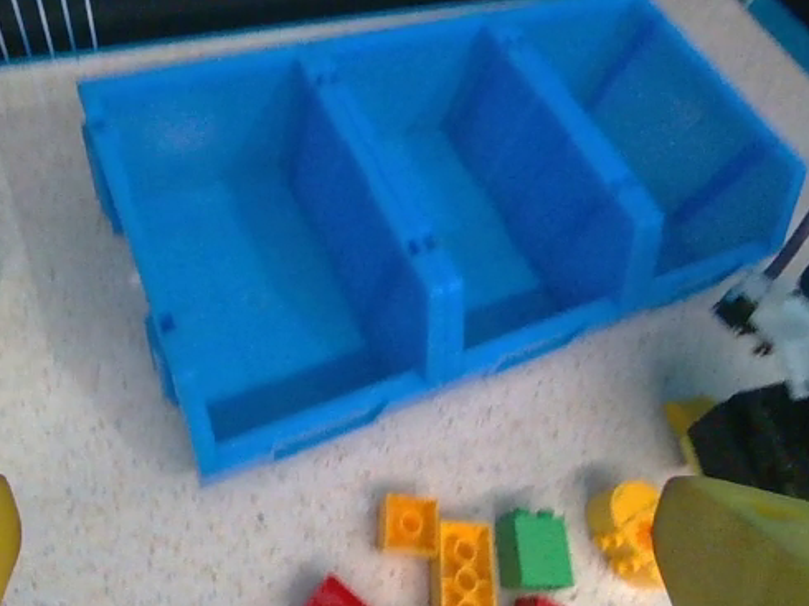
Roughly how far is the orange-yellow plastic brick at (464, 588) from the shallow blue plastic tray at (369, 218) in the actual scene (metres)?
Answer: 0.223 meters
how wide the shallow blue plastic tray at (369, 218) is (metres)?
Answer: 0.246 meters
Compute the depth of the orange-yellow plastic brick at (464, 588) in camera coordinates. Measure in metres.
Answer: 0.368 meters
